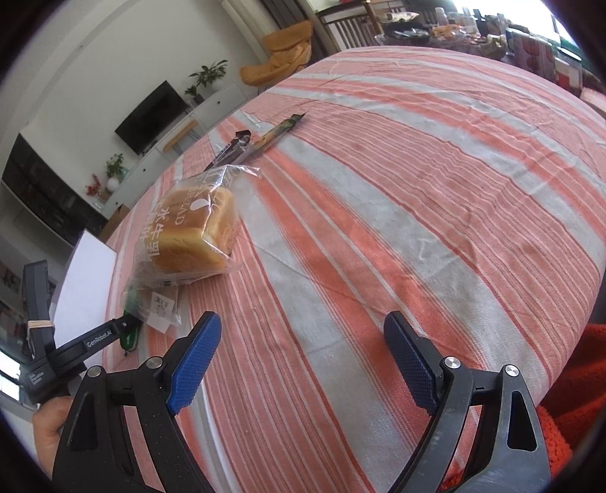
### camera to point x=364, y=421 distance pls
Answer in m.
0.093 metres

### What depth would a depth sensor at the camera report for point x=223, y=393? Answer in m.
0.136 metres

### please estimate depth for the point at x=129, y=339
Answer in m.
0.200 metres

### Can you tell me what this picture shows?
A gripper with two blue-padded jaws is held over a table with a striped cloth, where a few packaged items lie, with a living room in the background.

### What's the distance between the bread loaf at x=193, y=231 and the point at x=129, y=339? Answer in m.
0.169 metres

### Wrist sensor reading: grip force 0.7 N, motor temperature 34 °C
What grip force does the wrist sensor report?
The wrist sensor reports a grip force of 0.7 N.

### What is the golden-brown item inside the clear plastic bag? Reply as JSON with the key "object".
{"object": "bread loaf"}

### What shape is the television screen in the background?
The television screen is rectangular.

